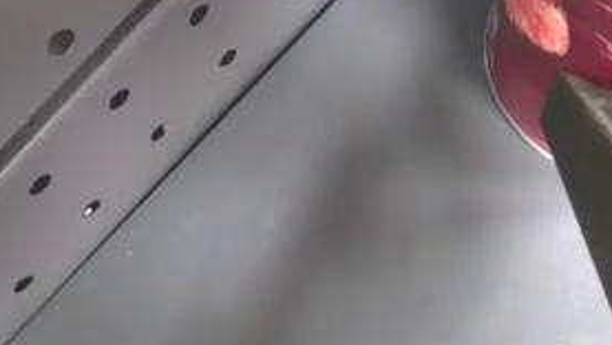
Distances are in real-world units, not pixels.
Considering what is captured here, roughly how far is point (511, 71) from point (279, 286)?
0.204ft

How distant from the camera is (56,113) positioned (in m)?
0.126

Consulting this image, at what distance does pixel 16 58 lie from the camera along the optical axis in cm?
11.0

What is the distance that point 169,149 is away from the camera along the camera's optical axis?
162 mm

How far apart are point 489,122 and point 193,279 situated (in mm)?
71

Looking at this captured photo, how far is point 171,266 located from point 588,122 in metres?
0.089

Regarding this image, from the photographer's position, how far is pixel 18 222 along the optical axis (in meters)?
0.137

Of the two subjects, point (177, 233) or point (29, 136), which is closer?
point (29, 136)

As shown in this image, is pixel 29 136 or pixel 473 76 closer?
pixel 29 136

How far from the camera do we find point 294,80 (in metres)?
0.169

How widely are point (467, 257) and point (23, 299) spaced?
94 mm

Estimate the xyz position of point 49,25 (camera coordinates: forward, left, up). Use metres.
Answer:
(0.111, 0.040, 0.023)

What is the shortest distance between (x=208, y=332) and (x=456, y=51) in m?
0.081

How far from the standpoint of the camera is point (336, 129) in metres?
0.164

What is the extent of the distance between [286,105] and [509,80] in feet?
0.159

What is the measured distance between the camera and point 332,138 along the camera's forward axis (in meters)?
0.163

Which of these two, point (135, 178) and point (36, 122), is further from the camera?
point (135, 178)

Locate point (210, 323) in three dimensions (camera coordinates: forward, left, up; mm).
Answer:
(154, 20, -32)

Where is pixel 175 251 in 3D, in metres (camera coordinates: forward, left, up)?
(0.160, 0.029, -0.017)

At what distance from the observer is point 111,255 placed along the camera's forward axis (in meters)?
0.162

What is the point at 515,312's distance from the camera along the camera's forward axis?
0.148 m
